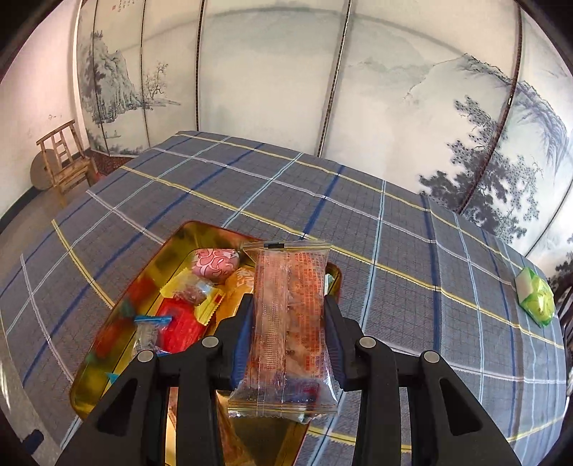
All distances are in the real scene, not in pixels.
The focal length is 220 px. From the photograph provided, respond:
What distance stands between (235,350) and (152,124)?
125.7 cm

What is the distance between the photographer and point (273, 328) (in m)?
0.104

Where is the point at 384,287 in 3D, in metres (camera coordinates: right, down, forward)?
(0.125, 0.058, 0.261)

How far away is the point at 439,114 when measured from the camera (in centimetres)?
41.3

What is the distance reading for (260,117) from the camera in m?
0.641

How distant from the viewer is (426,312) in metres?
0.238

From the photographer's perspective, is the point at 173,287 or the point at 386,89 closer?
the point at 173,287

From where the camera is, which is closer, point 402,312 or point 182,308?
point 182,308

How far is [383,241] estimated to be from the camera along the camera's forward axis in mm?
323

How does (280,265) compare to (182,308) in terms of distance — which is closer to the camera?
(280,265)

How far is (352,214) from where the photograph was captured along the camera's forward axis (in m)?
0.359

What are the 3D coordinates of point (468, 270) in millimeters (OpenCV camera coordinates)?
(334, 51, 303)

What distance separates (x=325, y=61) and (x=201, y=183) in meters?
0.480

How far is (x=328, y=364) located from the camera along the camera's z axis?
0.096 metres

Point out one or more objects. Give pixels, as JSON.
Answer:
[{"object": "gold-lined tin", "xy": [90, 391]}, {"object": "glossy green packet", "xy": [536, 296]}]

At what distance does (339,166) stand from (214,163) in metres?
0.286

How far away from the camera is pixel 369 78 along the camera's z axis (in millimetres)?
441

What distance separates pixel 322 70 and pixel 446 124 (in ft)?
1.231
